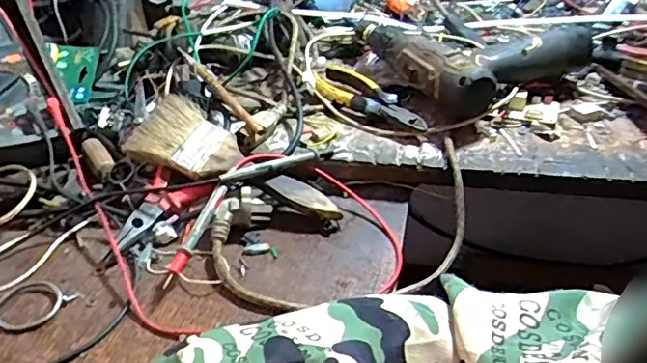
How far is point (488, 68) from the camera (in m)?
0.613
